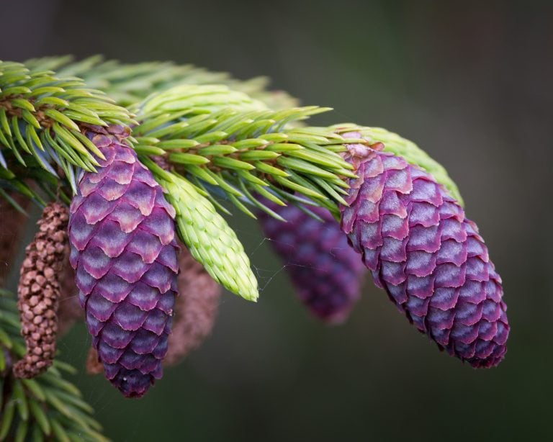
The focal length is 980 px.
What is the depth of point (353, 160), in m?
0.156
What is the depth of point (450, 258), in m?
0.146
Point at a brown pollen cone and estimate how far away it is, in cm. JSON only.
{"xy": [41, 291], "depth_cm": 15.1}
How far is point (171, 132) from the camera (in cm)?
16.7
